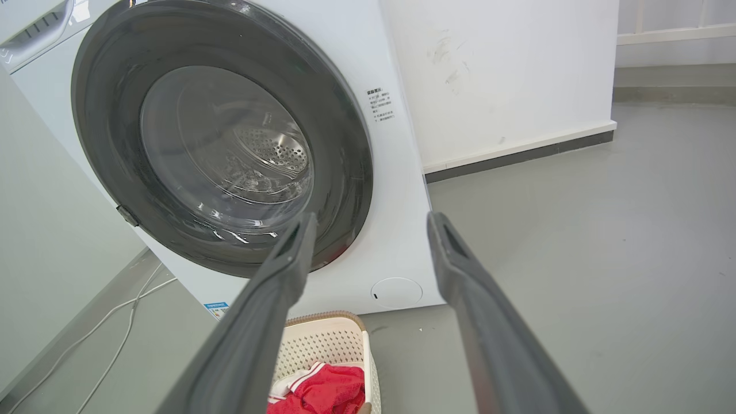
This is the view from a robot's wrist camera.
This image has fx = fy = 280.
Report the depth value at the point at column 670, row 285. [centimetres] No need to be exact. Tell me briefly. Maybe 54 cm.
How far is the point at column 670, row 285 to the point at column 135, row 161 in centimetres? No need to be exact. Answer in a sentence. It comes to 104 cm.
Which is farther away in this picture, the point at column 607, row 170 or the point at column 135, row 161? Answer in a sentence. It's the point at column 607, row 170.
Which has the lower depth value, the point at column 265, row 113 or the point at column 93, row 296? Tell me briefly. The point at column 265, row 113, it seems.
